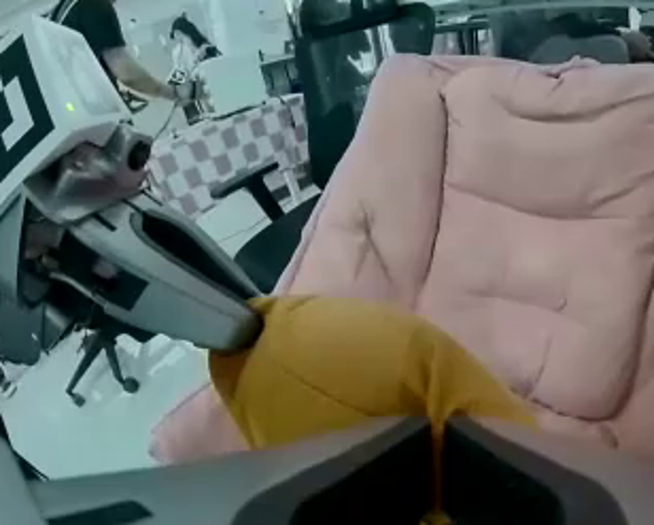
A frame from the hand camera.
**Point to a cushion, then give the depth in millimeters.**
(336, 368), 134mm

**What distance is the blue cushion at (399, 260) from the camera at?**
not in frame

